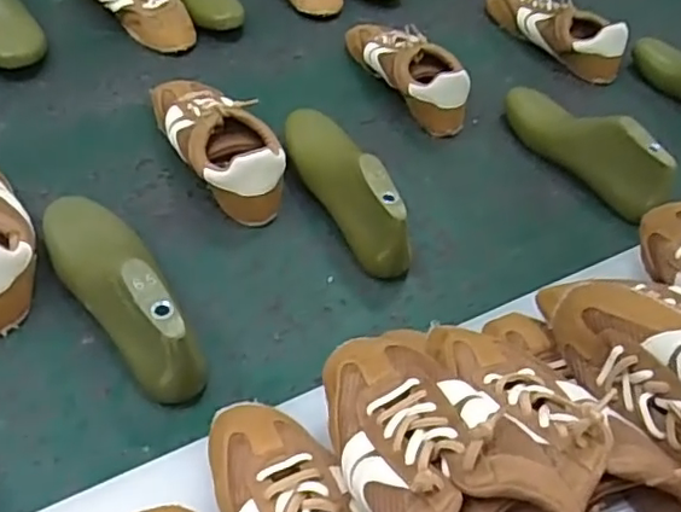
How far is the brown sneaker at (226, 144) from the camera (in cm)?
73.5
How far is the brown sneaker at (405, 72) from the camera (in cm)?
87.6
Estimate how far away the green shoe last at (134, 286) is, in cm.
57.7
